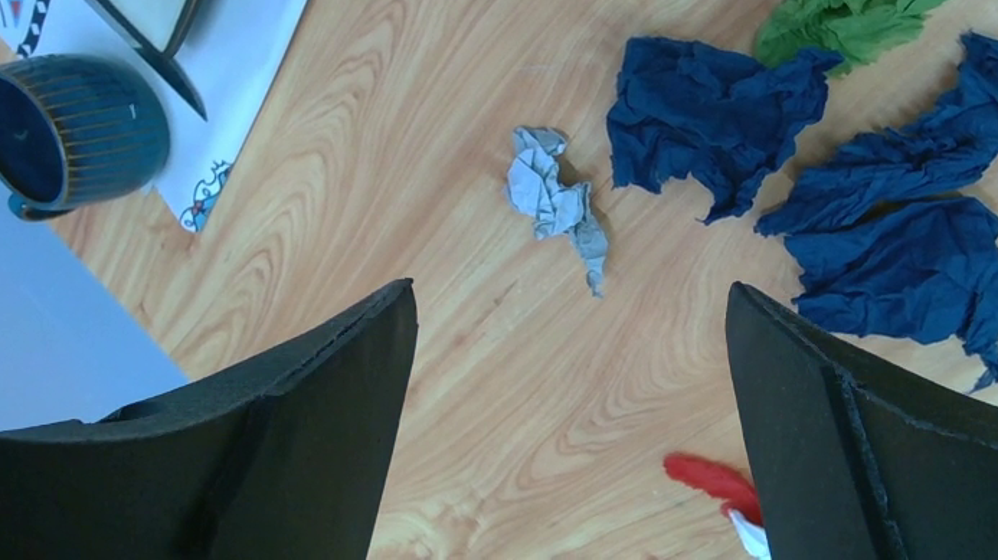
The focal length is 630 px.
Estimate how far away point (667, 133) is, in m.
0.255
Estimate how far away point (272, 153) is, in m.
0.353
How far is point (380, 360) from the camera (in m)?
0.120
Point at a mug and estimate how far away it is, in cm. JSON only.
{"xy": [69, 128], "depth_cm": 32.3}
